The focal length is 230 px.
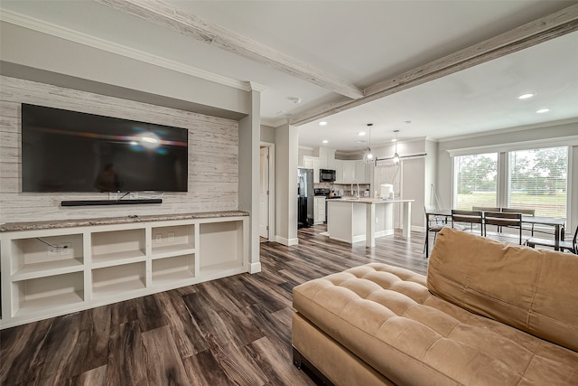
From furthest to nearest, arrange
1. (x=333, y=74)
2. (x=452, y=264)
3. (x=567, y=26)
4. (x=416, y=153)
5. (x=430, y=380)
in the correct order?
1. (x=416, y=153)
2. (x=333, y=74)
3. (x=567, y=26)
4. (x=452, y=264)
5. (x=430, y=380)

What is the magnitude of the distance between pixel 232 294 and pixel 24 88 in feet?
9.80

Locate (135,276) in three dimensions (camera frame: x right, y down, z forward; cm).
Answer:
(-189, 102, 285)

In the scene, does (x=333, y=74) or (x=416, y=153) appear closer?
(x=333, y=74)

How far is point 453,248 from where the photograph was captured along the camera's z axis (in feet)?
4.80

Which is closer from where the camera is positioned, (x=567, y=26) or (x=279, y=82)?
(x=567, y=26)

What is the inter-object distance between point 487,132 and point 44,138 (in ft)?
26.5

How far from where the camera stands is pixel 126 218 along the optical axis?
8.46 feet

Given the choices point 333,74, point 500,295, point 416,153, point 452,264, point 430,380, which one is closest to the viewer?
point 430,380

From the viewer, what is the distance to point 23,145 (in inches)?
87.1

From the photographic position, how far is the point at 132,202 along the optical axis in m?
2.78

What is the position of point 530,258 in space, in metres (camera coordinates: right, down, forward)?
(1.23, 0.34, 1.18)

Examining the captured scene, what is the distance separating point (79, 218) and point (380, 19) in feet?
12.0

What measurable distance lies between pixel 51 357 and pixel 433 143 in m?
7.95

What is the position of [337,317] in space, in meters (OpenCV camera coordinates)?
(0.26, 0.68, 1.26)

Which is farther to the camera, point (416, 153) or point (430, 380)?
point (416, 153)

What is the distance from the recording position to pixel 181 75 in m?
2.82

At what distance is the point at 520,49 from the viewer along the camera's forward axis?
2.16 m

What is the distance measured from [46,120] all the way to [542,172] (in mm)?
8299

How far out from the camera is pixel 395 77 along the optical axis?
307 centimetres

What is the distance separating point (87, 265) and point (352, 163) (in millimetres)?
7799

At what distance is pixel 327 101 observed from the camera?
4.00 metres

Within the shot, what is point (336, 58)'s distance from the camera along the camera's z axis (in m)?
2.68
